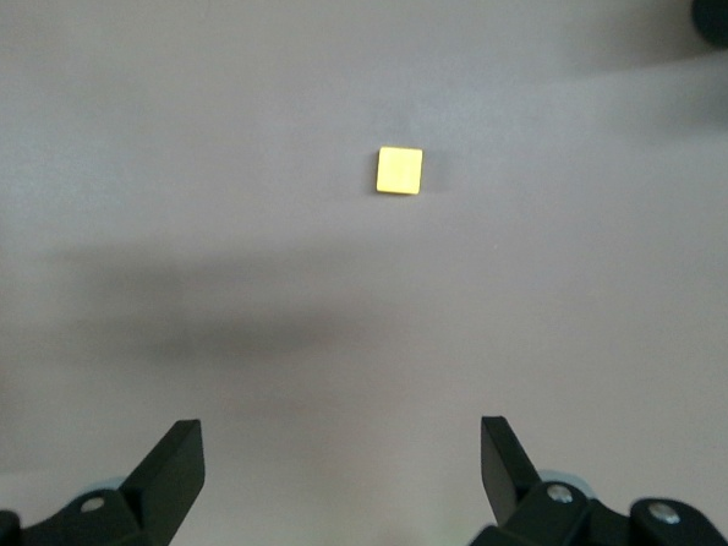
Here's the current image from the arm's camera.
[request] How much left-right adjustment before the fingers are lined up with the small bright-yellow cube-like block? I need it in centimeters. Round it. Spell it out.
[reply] Four centimetres to the right.
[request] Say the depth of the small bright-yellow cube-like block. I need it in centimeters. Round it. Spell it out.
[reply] Fifty-six centimetres.
